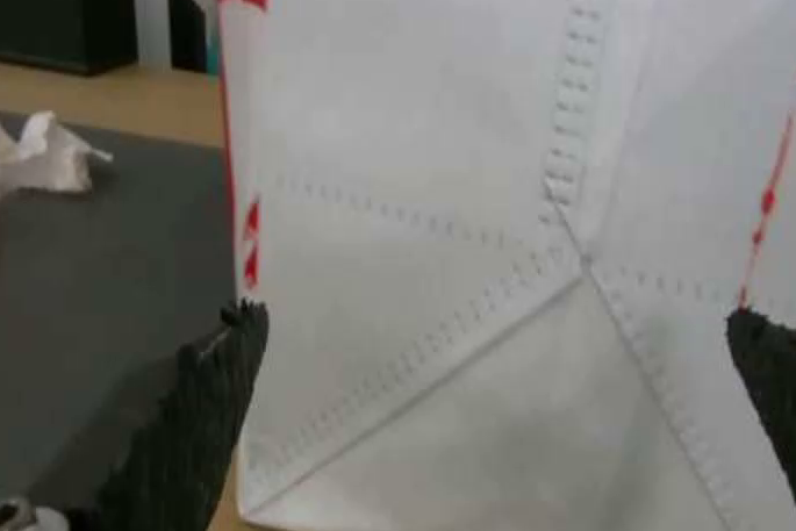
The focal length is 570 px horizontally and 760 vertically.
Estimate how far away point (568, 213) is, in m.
0.15
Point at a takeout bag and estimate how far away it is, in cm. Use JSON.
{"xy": [542, 136], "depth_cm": 15.1}
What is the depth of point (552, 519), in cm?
17.6
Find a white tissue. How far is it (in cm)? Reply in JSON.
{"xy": [49, 159], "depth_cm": 38.1}
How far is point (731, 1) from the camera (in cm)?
13.5
